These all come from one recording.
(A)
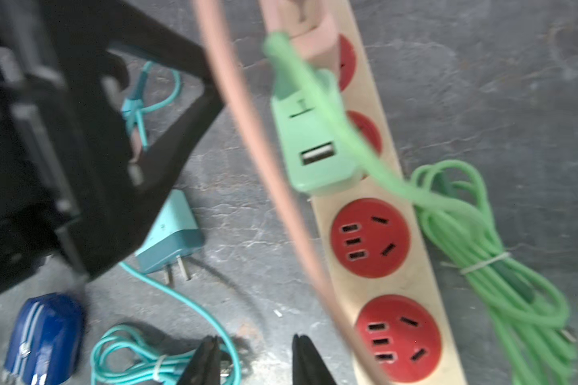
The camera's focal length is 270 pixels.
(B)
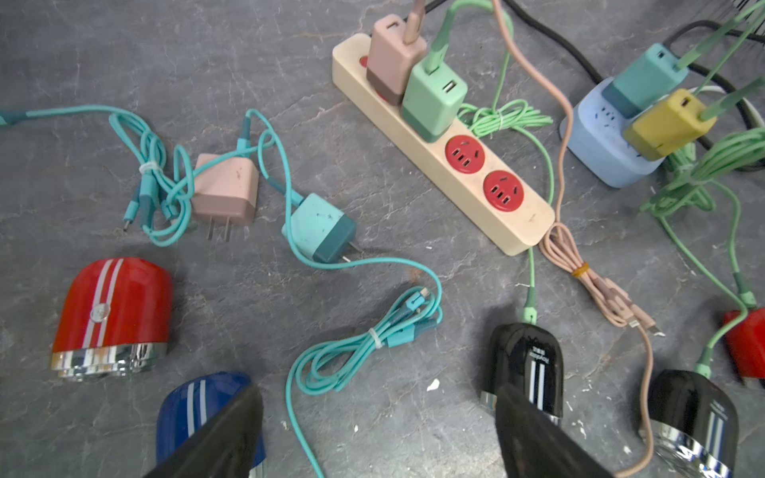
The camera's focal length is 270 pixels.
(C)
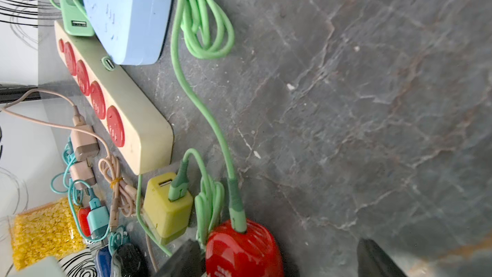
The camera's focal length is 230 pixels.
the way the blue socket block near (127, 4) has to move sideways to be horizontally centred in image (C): right.
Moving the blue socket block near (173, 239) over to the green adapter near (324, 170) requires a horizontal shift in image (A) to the right.
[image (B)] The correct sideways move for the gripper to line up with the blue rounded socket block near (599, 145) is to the right.
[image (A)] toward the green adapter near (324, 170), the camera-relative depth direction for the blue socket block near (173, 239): closer
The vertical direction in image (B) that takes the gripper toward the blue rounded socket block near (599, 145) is up.
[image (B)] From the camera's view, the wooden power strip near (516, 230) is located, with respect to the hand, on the right.
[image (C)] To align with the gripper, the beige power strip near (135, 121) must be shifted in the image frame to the right.
